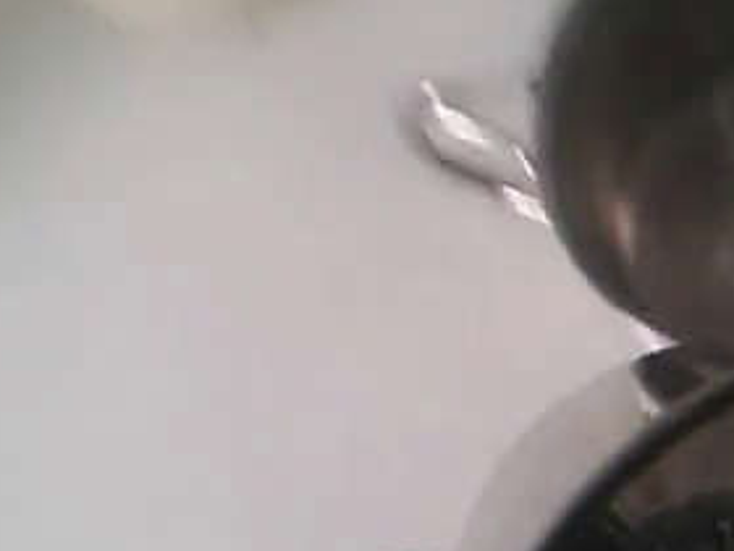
The real-world distance between the point at (111, 208) and the point at (349, 337) is approximately 7 centimetres.
The distance between the lens and the point at (402, 1) is 32 centimetres.
The camera's distance to the point at (349, 337) comes out to 30 centimetres.
The depth of the point at (111, 208) is 31 centimetres.
The Euclidean distance from the point at (402, 1) to the point at (129, 533) measures 14 centimetres.
In this image, the depth of the point at (129, 533) is roughly 29 centimetres.
From the lens, the point at (140, 198) is about 31 centimetres away.
The depth of the point at (260, 74) is 32 centimetres.
